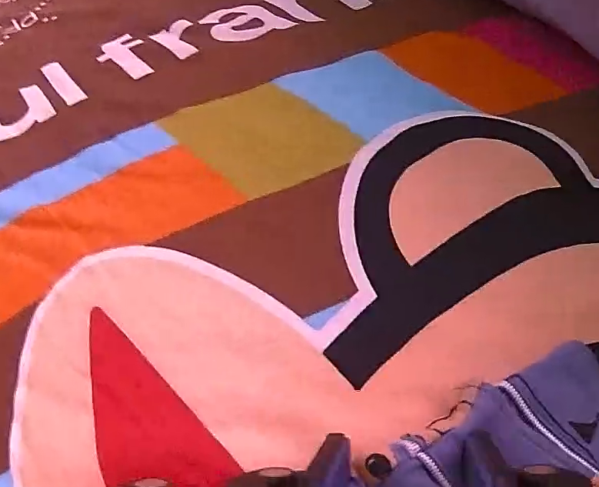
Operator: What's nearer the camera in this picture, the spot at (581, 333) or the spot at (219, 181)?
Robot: The spot at (581, 333) is closer to the camera.
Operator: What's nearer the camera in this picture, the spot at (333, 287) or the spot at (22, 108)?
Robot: The spot at (333, 287) is closer to the camera.
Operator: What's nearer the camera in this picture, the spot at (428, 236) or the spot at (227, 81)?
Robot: The spot at (428, 236) is closer to the camera.
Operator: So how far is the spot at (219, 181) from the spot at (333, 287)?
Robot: Around 7.9 centimetres.
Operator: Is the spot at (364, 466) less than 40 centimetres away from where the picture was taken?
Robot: Yes
